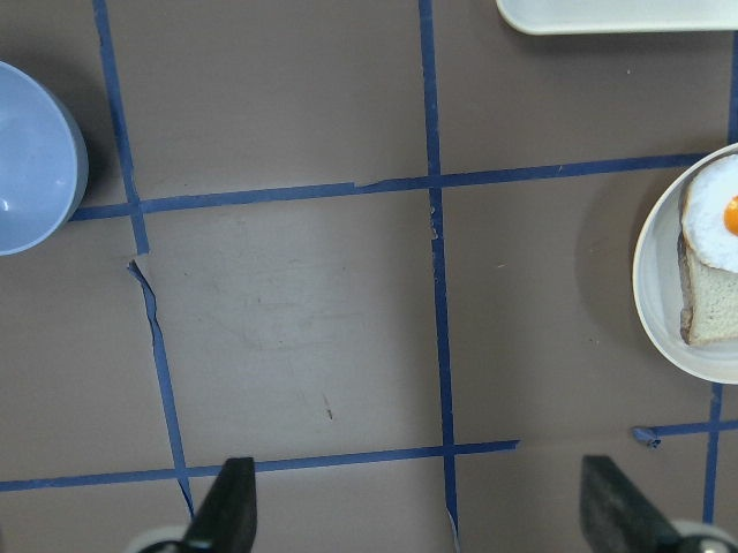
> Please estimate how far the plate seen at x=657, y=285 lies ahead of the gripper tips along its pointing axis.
11.0 inches
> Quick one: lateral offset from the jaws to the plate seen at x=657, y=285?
right: 8.7 inches
